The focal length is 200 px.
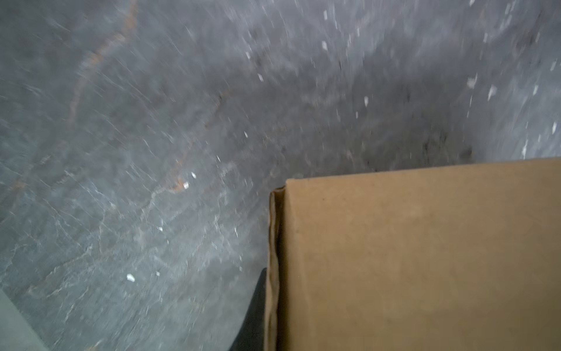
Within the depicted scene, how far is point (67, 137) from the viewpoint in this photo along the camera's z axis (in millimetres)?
216

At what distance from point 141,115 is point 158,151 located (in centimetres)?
4.0

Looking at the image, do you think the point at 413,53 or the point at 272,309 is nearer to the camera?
the point at 272,309

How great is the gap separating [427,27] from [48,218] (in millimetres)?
463

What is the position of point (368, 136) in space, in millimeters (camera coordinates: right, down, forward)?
(97, -31, 216)

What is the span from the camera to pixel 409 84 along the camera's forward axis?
8.22 inches

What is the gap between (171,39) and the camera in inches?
7.99

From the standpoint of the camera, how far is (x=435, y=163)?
0.220 m

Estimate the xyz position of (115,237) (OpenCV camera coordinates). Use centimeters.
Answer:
(-19.4, 7.8, 23.1)

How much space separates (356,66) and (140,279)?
339mm

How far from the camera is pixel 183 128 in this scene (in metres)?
0.215

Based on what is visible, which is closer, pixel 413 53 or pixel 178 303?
pixel 413 53

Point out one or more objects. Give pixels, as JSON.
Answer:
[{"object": "cardboard", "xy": [425, 258]}]

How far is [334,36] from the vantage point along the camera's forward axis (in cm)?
20.3

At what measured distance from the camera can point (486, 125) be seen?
214 millimetres

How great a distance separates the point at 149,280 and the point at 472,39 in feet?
1.440

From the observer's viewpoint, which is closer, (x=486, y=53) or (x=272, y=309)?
(x=272, y=309)

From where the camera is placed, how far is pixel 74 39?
0.666ft
